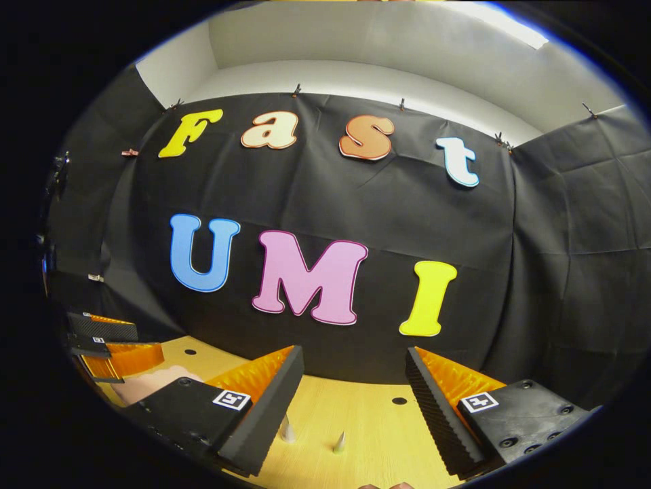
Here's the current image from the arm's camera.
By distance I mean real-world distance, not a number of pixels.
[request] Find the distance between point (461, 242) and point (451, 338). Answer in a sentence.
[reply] They're about 398 mm apart.
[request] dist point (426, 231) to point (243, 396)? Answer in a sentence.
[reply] It's about 700 mm.
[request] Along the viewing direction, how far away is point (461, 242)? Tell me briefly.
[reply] Approximately 635 mm.
